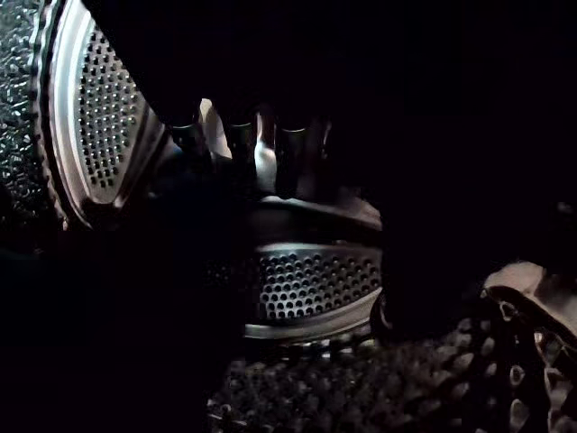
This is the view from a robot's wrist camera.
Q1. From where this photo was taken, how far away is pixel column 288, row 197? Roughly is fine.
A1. 4 inches.

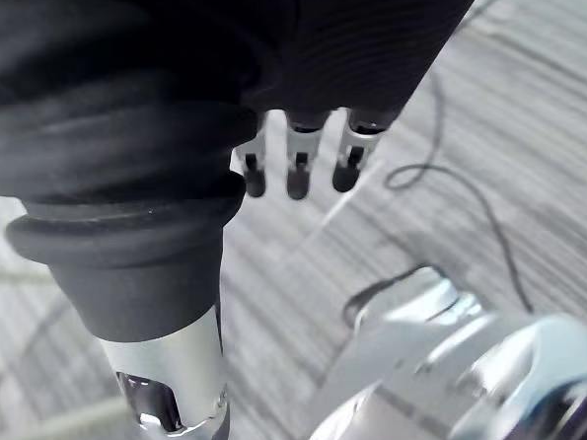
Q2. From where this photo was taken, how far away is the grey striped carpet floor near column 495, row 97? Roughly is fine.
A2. 23 inches.

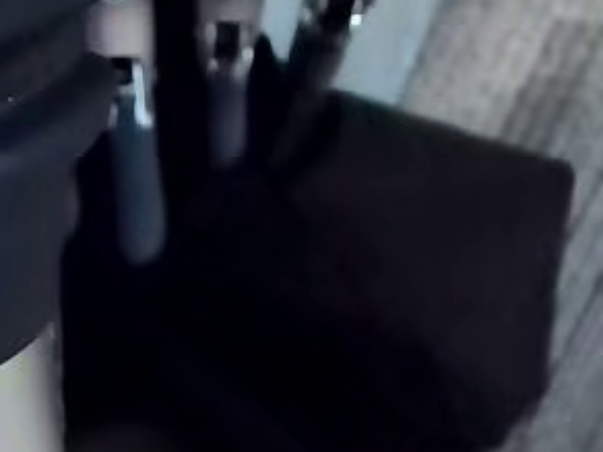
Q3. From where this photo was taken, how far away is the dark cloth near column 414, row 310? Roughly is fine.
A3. 7 inches.

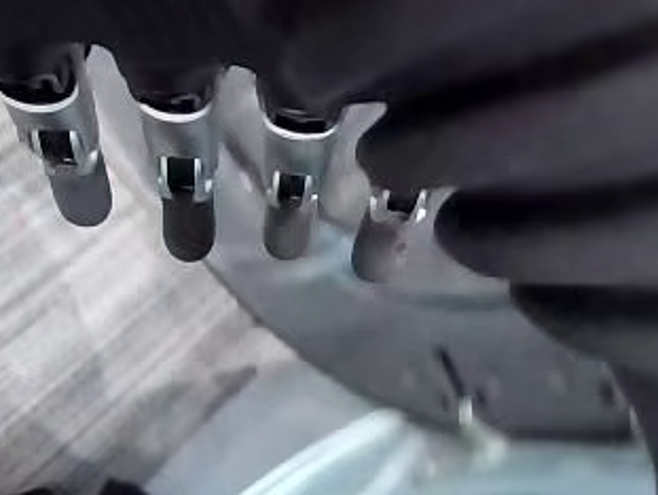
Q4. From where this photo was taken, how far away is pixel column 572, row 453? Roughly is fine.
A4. 11 inches.

